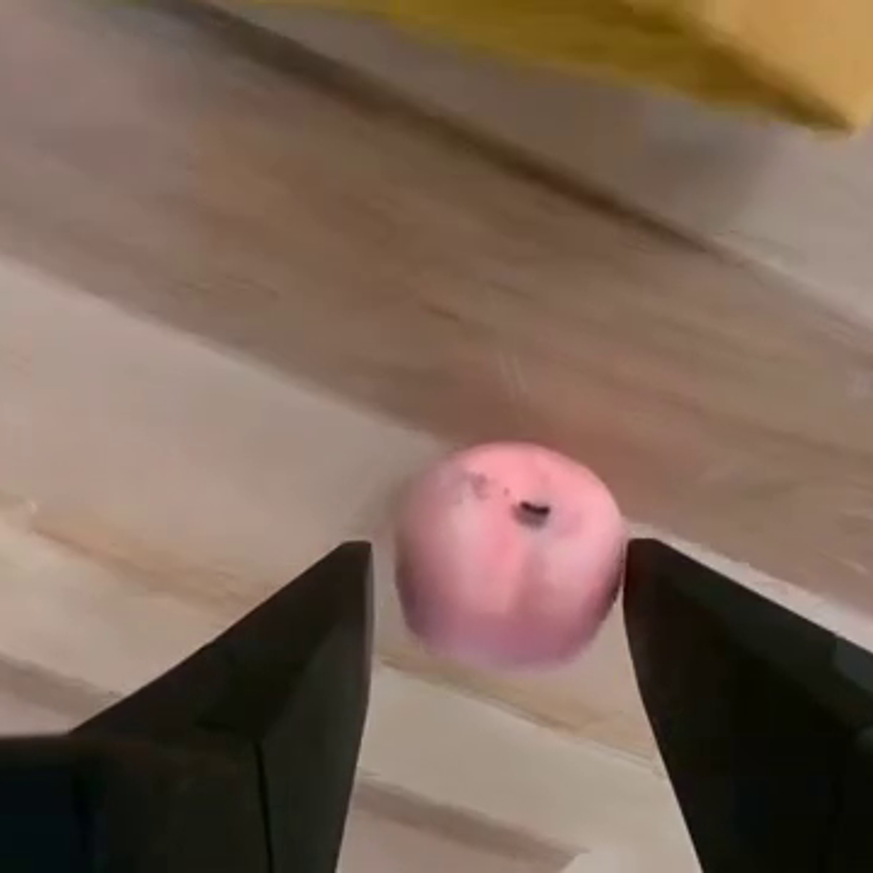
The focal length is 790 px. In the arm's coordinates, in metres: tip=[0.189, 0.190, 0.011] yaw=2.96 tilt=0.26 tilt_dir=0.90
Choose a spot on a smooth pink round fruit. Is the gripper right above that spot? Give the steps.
Smooth pink round fruit: at (510, 556)
Going straight down, the gripper lands at: (511, 573)
Error right in the image: about 0.000 m
Error up in the image: about 0.012 m
Image right, in the arm's axes = (cos(yaw), sin(yaw)) = (cos(2.96), sin(2.96)) = (-0.984, 0.181)
Image up, in the arm's axes = (-sin(yaw), cos(yaw)) = (-0.181, -0.984)
Move = error right * image right + error up * image up = 0.000 * (-0.984, 0.181) + 0.012 * (-0.181, -0.984) = (-0.002, -0.012) m
Target = tip + move = (0.189, 0.190) + (-0.002, -0.012) = (0.187, 0.178) m
Distance to move = sqrt((-0.002)^2 + (-0.012)^2) = 0.012 m
Lined up (within 0.02 m)? 0.012 < 0.02, so yes
